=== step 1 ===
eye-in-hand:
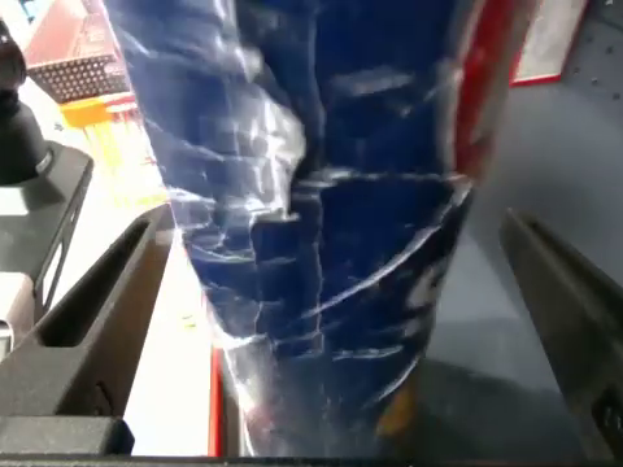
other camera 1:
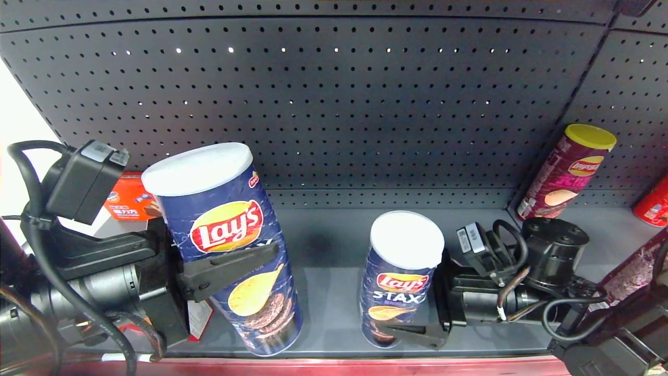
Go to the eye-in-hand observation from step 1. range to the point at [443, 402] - 7 inches
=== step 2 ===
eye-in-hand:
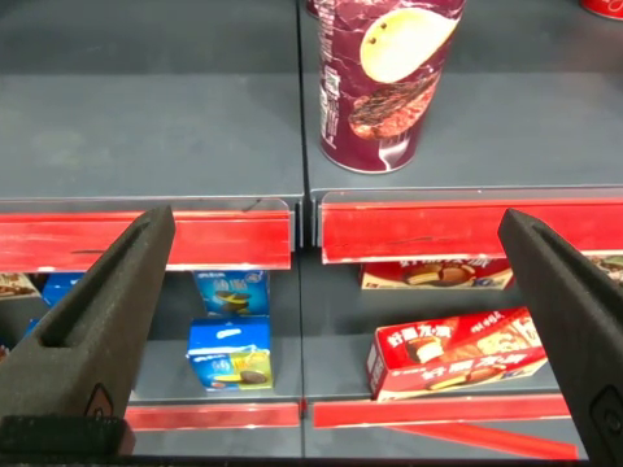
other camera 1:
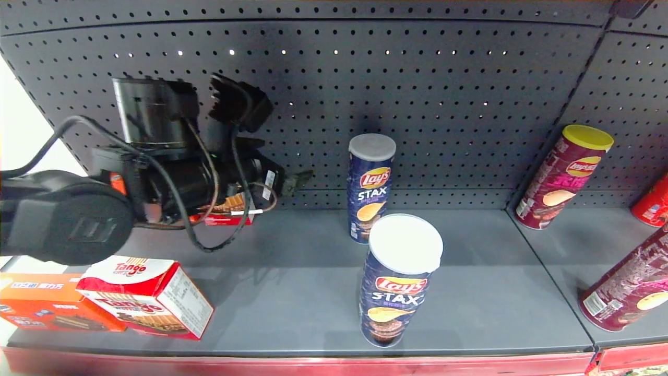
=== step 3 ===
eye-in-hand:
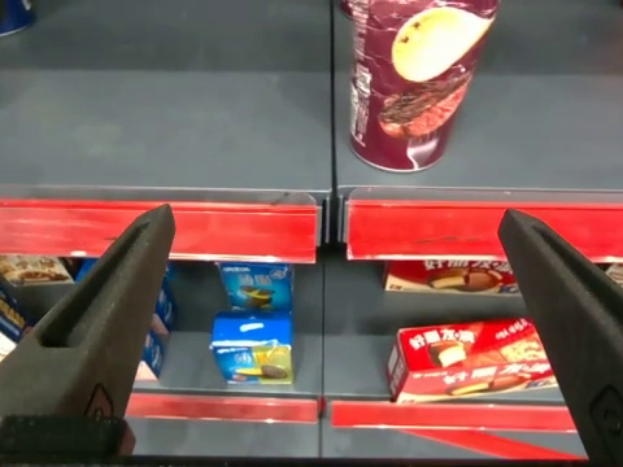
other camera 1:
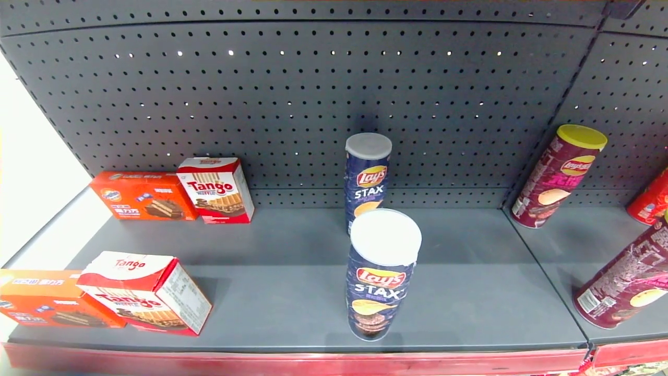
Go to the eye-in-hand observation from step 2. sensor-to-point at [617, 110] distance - 12 inches
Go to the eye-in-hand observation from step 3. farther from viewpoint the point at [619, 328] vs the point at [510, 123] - the point at [510, 123]
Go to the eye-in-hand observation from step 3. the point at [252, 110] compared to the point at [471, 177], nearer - the point at [471, 177]
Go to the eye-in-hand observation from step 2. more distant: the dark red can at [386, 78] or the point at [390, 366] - the point at [390, 366]
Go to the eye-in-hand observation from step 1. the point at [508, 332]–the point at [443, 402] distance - 2 inches
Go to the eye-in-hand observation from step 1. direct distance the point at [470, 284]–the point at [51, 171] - 17 inches
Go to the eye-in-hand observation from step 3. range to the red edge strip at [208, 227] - 11 inches
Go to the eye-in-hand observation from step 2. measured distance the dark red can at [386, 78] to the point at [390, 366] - 15 inches
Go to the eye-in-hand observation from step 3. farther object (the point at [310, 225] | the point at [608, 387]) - the point at [310, 225]
